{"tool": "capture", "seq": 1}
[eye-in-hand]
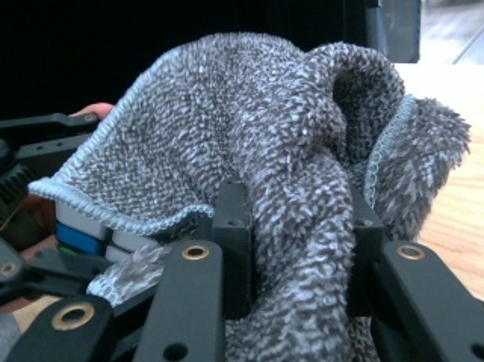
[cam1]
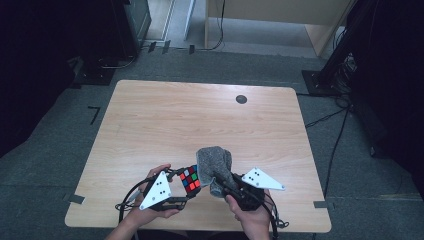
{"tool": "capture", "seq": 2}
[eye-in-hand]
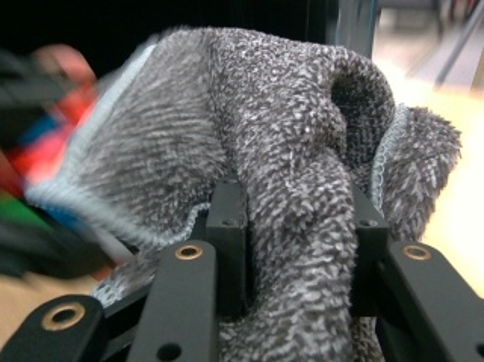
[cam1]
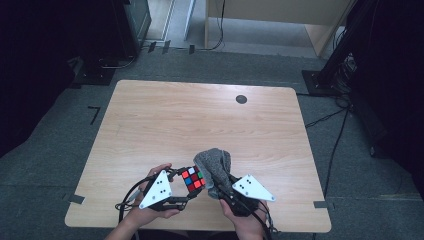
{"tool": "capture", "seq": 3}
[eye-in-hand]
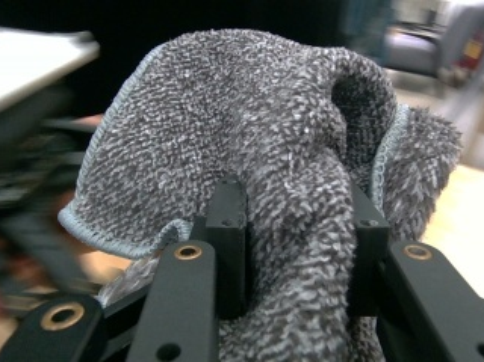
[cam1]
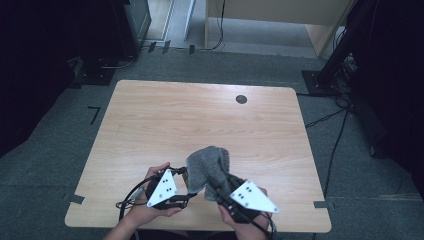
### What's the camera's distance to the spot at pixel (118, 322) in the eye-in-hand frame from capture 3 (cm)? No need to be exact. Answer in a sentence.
I'd say 7 centimetres.

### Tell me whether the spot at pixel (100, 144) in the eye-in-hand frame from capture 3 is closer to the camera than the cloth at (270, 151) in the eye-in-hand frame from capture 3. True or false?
False

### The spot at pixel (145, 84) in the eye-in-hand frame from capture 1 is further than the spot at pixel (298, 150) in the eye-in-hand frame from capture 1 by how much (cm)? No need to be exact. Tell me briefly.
Around 5 centimetres, I think.

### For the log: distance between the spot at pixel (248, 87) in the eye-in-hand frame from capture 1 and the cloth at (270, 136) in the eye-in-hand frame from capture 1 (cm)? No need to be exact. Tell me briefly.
Somewhere around 3 centimetres.

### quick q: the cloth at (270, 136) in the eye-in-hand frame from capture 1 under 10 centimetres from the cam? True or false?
True

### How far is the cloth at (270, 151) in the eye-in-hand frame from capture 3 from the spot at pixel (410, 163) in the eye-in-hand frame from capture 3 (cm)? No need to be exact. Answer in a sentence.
That's roughly 4 centimetres.

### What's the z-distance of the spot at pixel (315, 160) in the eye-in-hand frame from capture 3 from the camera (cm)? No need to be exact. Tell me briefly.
Close to 8 centimetres.

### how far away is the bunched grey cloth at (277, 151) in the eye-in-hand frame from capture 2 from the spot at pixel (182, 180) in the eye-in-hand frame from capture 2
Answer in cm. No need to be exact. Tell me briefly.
Around 3 centimetres, point to point.

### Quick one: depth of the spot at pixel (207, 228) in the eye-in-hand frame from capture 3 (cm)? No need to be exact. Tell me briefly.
Close to 7 centimetres.

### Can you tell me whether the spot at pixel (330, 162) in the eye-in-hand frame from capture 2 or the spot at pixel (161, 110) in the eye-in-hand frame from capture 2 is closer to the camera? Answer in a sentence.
The spot at pixel (330, 162) in the eye-in-hand frame from capture 2 is closest.

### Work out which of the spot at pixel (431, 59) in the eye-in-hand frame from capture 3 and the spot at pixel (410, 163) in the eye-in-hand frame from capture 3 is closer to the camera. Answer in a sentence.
The closer one is the spot at pixel (410, 163) in the eye-in-hand frame from capture 3.

